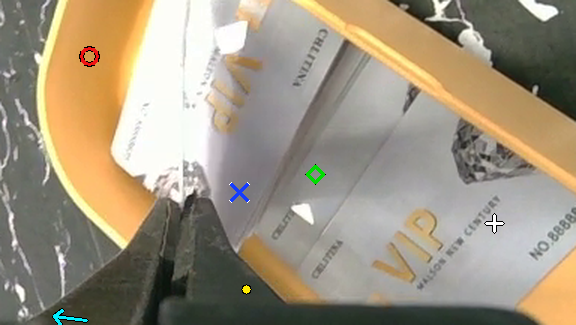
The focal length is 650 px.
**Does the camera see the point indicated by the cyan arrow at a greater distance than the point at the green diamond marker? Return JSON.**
{"result": false}

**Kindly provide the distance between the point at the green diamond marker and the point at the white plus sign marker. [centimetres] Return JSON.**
{"result_cm": 5.3}

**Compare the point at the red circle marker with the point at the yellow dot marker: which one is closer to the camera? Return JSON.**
{"result": "point at the yellow dot marker"}

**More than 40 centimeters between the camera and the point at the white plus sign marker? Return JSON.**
{"result": false}

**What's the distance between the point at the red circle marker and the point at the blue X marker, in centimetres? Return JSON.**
{"result_cm": 6.7}

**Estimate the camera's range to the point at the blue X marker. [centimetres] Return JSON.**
{"result_cm": 19.3}

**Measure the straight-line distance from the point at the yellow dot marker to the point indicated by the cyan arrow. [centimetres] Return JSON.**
{"result_cm": 2.5}

